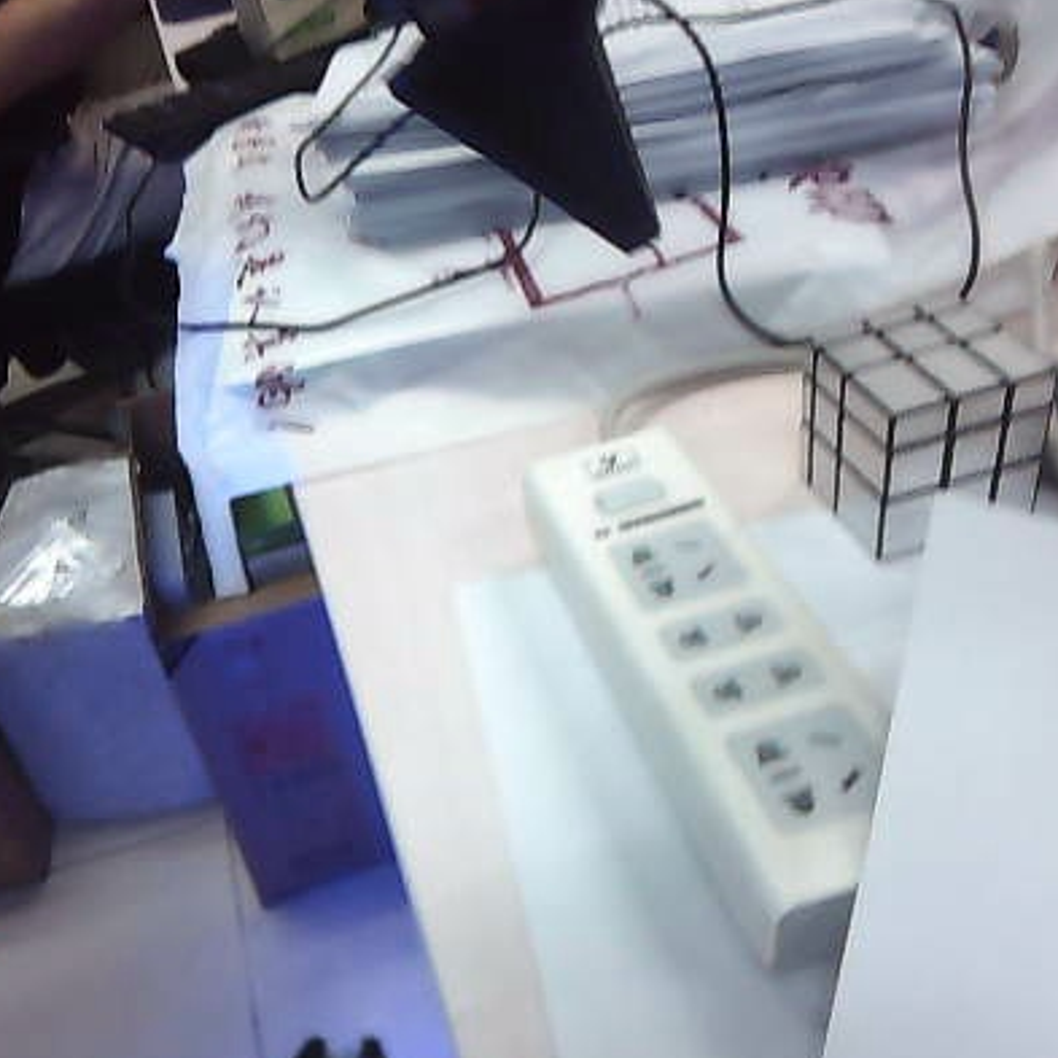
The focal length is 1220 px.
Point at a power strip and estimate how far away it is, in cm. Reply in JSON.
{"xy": [757, 728], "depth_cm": 32.0}
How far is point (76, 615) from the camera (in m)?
1.225
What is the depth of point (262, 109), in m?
0.778
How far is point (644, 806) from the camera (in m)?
0.349
